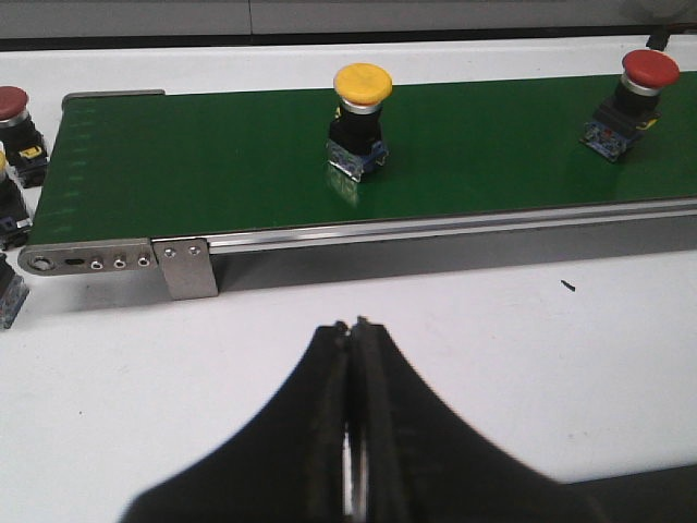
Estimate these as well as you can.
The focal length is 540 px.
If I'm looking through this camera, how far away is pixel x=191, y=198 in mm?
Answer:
approximately 373 millimeters
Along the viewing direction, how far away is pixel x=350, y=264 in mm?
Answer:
approximately 436 millimeters
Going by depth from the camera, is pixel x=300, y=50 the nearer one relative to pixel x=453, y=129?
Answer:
no
